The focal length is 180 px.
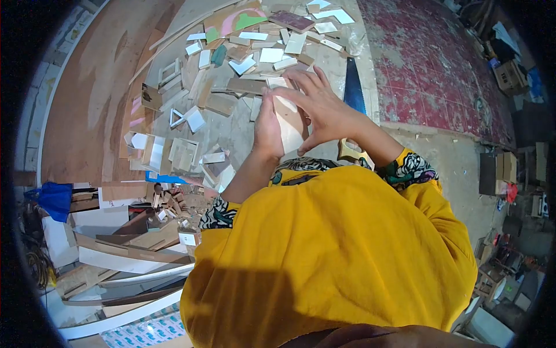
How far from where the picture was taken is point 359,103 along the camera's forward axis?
0.545m

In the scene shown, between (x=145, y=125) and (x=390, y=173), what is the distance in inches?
38.07

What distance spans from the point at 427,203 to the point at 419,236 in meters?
0.087

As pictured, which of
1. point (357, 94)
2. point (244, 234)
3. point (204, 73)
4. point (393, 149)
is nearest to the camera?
point (244, 234)

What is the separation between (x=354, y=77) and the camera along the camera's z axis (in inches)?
21.52

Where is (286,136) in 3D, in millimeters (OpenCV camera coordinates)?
(-2, -76, 303)

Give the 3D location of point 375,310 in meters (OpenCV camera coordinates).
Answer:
(0.082, 0.122, 0.118)

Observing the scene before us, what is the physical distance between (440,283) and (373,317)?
0.284 feet

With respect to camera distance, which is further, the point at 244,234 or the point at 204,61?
the point at 204,61

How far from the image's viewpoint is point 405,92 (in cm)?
106.9

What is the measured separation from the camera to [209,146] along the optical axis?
60.3cm

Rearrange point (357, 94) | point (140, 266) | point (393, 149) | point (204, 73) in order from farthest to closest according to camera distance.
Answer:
point (140, 266)
point (204, 73)
point (357, 94)
point (393, 149)

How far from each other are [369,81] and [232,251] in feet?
2.246

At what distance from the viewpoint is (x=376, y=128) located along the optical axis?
283mm

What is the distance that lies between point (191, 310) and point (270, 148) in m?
0.264

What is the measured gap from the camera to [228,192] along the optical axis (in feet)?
1.074

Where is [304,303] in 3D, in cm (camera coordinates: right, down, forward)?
(1.7, 12.3, 14.7)

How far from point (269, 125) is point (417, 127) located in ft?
4.594

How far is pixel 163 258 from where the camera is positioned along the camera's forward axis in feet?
3.492

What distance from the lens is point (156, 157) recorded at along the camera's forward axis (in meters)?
0.626

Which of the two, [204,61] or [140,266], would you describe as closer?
[204,61]

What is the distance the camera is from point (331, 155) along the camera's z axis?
569 mm

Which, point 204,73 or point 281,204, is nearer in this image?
point 281,204
